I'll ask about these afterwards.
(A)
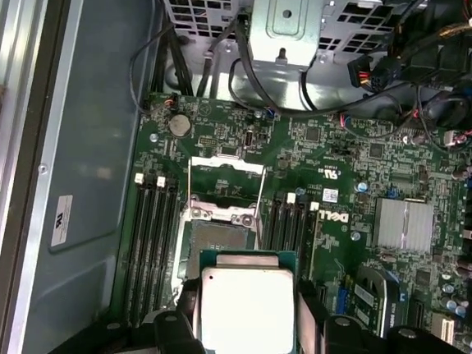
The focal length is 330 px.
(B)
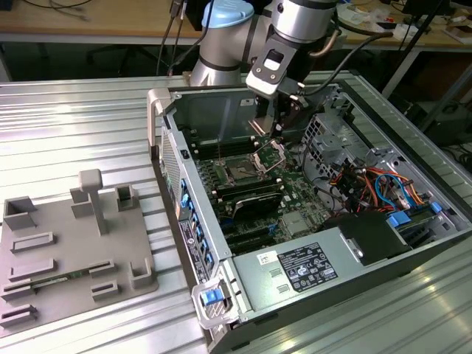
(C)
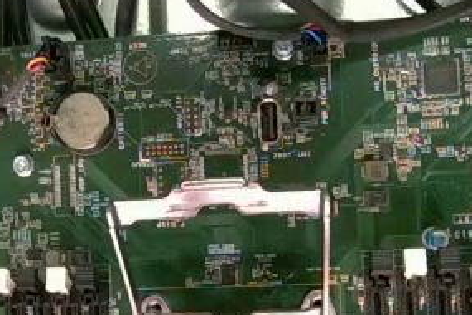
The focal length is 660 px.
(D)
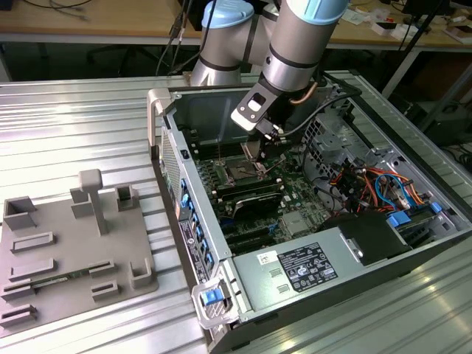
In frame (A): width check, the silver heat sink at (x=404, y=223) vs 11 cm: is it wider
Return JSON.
{"value": false}

